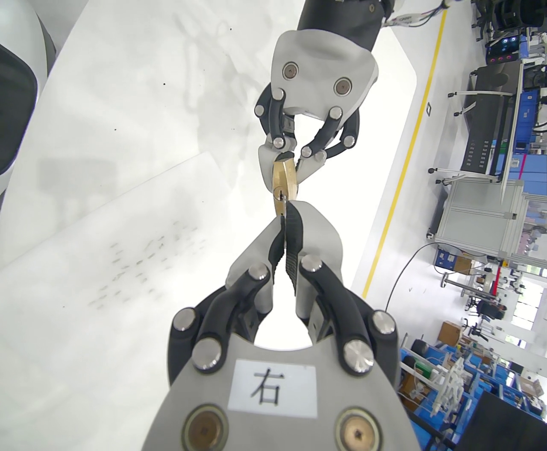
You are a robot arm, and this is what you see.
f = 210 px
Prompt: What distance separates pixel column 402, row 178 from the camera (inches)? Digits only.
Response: 81.7

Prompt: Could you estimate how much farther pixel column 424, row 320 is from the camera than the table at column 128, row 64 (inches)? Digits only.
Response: 128.2

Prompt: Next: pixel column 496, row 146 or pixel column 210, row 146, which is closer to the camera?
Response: pixel column 210, row 146

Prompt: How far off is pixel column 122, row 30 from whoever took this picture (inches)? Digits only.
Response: 7.6

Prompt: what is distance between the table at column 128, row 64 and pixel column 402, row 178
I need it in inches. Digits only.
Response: 93.6

